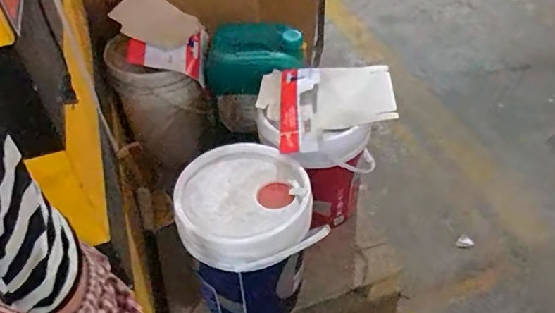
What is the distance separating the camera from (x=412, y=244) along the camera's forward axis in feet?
5.39

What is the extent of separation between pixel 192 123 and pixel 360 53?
3.963 ft

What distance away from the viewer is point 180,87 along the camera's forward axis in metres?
1.42

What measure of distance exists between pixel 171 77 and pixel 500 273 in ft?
3.94

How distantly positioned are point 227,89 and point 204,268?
0.59 m

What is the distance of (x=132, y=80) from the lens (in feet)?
4.68

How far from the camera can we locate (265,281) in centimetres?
117.6

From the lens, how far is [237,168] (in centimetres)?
112.5

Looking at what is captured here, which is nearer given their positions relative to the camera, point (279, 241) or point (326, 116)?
point (279, 241)

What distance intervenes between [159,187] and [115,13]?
541 mm

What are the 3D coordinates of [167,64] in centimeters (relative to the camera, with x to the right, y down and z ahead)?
(-32.1, -26.8, 139.6)

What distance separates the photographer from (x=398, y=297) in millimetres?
1375

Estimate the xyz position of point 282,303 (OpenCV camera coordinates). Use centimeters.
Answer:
(1.1, 36.0, 117.5)

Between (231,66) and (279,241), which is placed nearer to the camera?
(279,241)

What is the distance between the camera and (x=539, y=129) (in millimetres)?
2016

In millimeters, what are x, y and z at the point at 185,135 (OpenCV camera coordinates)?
(-294, -66, 1531)

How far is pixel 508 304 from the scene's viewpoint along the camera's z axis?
145.8 centimetres

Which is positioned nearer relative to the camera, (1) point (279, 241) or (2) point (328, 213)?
(1) point (279, 241)

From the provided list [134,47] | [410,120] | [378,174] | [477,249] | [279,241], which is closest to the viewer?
[279,241]

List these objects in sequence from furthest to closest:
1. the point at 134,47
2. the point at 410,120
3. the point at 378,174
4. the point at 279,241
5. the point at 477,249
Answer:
the point at 410,120
the point at 378,174
the point at 477,249
the point at 134,47
the point at 279,241

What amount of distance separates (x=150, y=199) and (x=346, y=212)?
611 millimetres

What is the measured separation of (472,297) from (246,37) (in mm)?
1067

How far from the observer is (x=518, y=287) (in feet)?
4.91
